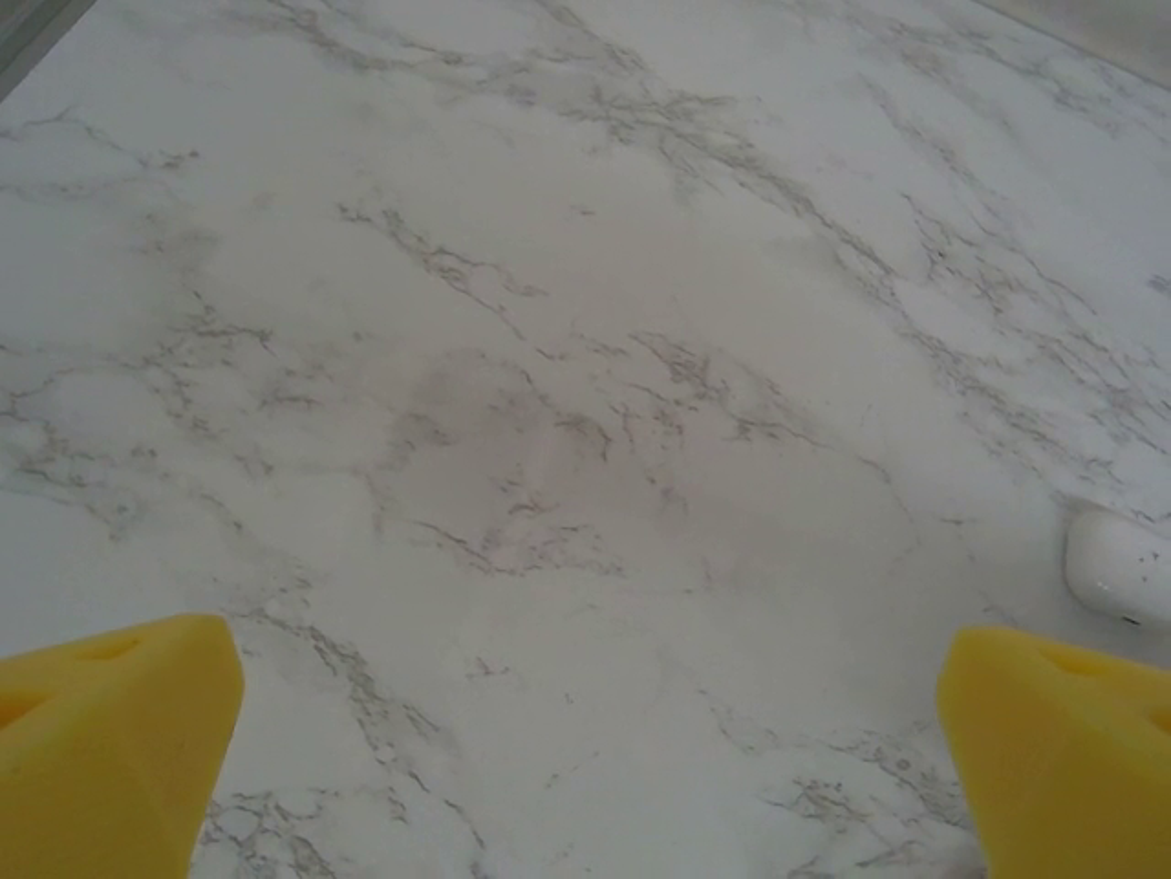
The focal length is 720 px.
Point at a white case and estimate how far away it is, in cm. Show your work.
Pixel: (1120, 564)
Edge pixels: (1117, 513), (1117, 618)
Span in pixels = 618 − 513 = 105 px
Actual span ≈ 4.6 cm
Depth = focal length × actual span / span in pixels = 720 × 4.6 / 105 = 31.5 cm
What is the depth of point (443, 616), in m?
0.26
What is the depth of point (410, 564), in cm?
26.5
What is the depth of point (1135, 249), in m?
0.41
